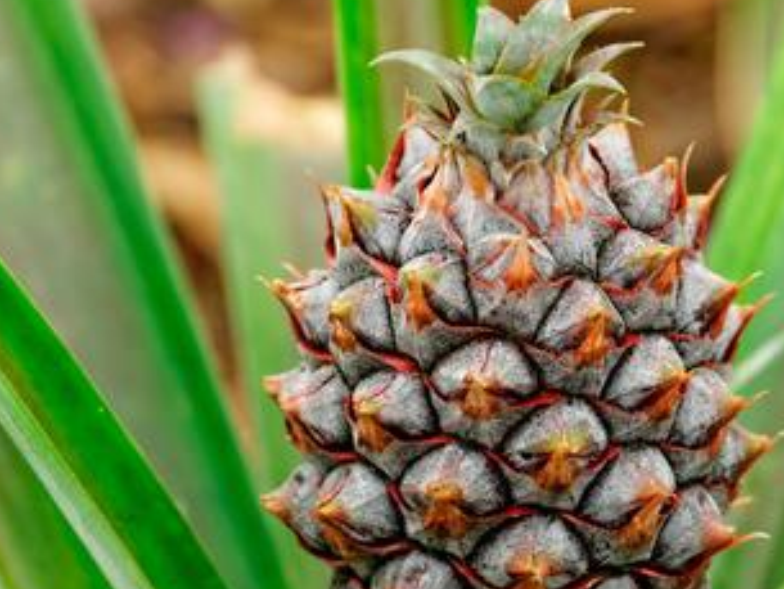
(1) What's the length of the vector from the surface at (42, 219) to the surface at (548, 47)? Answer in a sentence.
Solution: The real-world distance between the surface at (42, 219) and the surface at (548, 47) is approximately 8 inches.
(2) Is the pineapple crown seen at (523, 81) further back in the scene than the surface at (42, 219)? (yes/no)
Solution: no
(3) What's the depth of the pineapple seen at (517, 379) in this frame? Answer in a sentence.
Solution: From the look of it, the pineapple seen at (517, 379) is 23 inches from the camera.
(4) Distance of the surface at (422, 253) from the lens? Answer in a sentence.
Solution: Seen from the camera, the surface at (422, 253) lies at a depth of 23 inches.
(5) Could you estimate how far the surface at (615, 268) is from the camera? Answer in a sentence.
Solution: In camera coordinates, the surface at (615, 268) has a depth of 23 inches.
